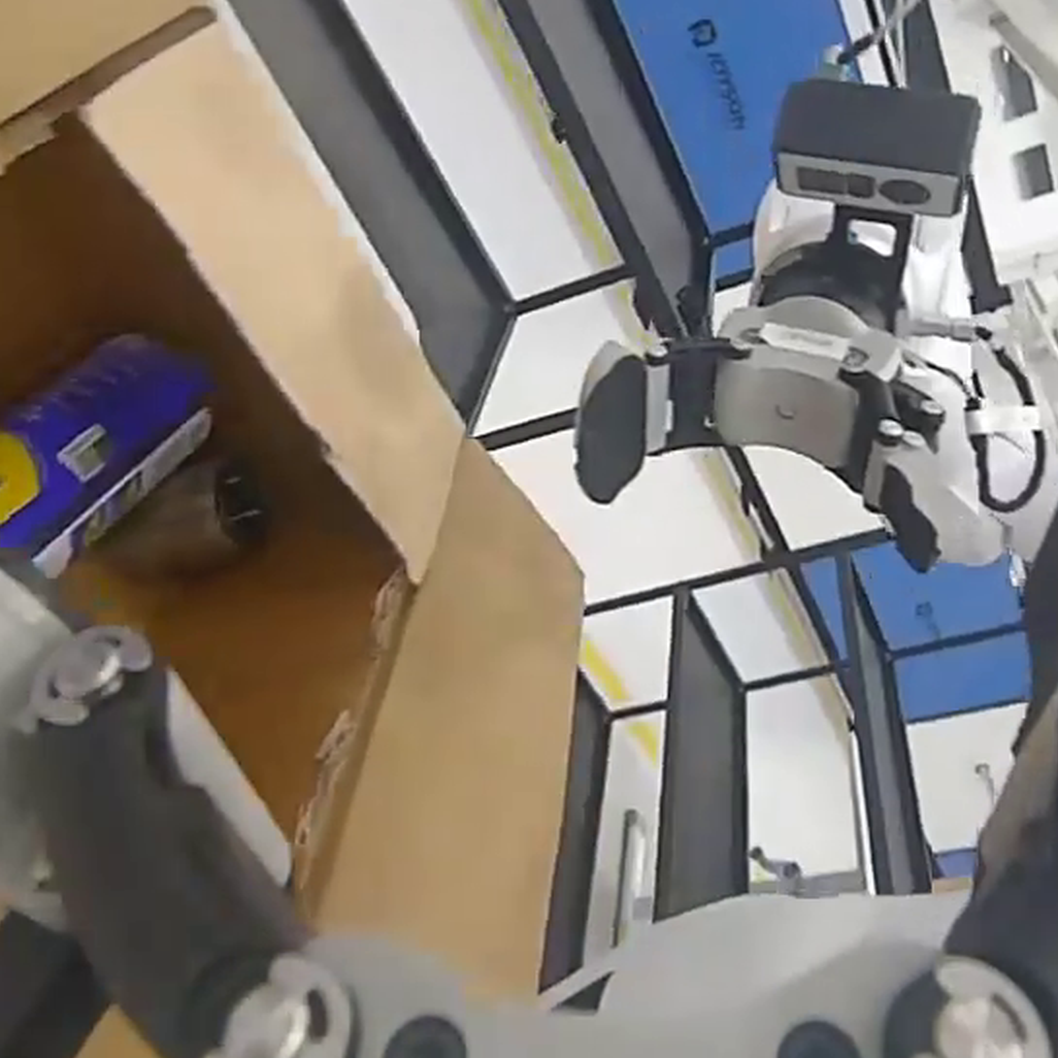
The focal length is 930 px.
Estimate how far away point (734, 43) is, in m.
2.995
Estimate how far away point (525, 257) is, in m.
2.927
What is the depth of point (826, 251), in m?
0.404
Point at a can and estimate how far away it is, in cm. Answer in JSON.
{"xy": [109, 431], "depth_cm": 38.5}
